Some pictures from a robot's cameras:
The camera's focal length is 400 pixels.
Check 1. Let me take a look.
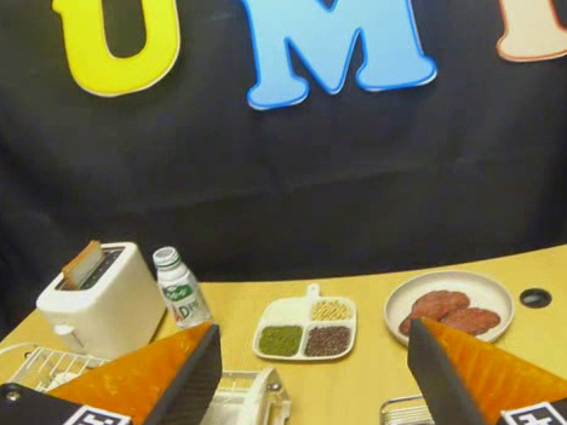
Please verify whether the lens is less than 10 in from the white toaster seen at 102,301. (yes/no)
No.
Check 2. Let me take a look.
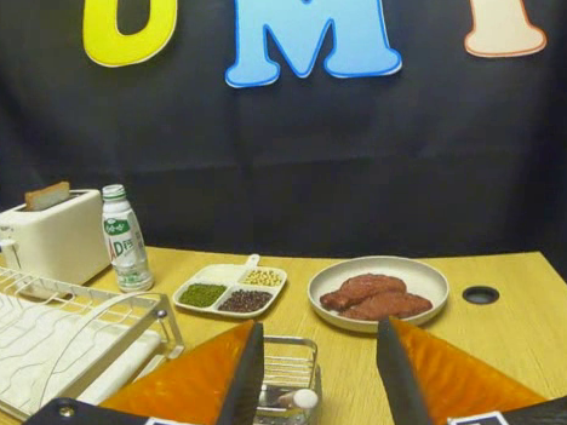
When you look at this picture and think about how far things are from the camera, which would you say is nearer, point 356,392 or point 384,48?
point 356,392
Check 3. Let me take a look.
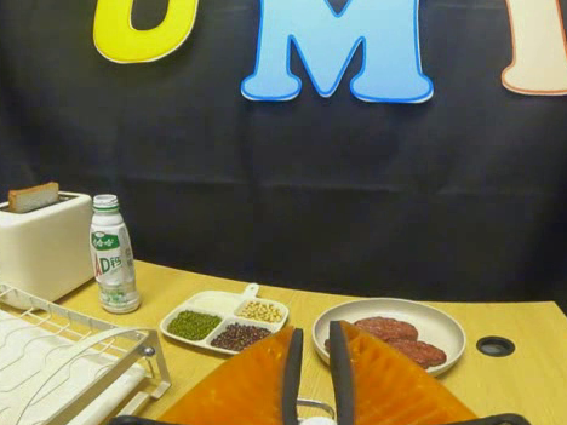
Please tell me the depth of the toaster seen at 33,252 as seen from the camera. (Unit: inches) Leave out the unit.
19.6
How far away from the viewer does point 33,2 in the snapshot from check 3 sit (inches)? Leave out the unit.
29.8
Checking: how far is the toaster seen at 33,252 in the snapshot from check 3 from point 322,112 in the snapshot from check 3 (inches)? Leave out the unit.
21.9
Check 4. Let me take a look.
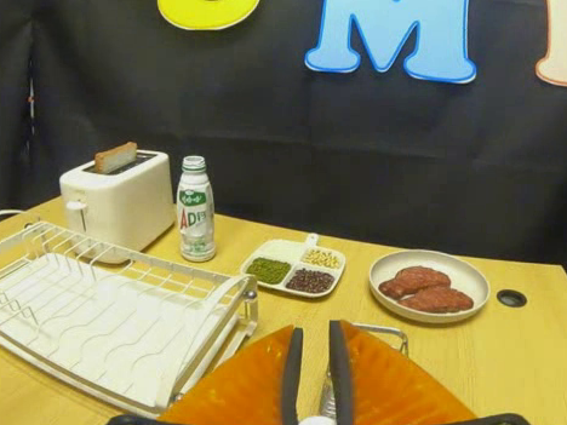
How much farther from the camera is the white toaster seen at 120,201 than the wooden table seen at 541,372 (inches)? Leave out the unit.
8.1
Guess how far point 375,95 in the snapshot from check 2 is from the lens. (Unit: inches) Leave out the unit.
28.0
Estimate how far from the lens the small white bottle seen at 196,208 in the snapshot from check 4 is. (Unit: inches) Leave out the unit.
25.2
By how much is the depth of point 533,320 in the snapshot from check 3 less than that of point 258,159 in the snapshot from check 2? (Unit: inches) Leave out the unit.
11.6
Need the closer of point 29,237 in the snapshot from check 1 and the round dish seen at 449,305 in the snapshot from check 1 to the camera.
round dish seen at 449,305 in the snapshot from check 1
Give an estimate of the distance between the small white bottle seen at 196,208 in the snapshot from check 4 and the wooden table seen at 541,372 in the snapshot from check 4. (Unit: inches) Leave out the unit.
23.0
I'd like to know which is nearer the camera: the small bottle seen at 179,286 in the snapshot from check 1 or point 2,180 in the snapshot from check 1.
small bottle seen at 179,286 in the snapshot from check 1
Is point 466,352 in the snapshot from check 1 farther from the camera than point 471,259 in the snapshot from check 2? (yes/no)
No.
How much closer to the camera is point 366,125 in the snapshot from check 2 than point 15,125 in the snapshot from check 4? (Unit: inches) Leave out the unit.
7.8
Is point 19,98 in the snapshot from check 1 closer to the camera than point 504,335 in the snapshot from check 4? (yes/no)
No.
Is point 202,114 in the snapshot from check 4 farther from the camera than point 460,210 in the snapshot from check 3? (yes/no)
Yes.
